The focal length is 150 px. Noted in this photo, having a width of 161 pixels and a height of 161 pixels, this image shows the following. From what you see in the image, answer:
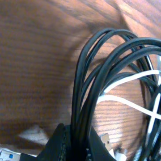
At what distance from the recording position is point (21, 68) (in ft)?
0.310

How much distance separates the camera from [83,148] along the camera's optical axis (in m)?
0.078

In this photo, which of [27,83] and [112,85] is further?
[112,85]

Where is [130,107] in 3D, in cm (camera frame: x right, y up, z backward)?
(5.3, -2.9, -15.7)

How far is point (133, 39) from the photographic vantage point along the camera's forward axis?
4.49 inches

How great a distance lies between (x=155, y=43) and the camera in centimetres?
12.6

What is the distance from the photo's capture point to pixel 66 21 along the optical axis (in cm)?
11.1

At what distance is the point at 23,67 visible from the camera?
0.095m

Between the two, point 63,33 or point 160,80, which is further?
point 160,80

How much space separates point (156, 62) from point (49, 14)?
13.3 centimetres

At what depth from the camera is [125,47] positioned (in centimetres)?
10.7

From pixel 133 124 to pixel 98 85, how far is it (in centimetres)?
10.1

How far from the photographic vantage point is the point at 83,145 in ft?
0.255

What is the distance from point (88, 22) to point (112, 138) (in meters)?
0.110

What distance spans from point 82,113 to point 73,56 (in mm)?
51

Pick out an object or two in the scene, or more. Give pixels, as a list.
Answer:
- cables [110, 67]

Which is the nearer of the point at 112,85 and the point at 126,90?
the point at 112,85

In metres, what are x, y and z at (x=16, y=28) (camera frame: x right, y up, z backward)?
(-0.041, 0.033, -0.091)
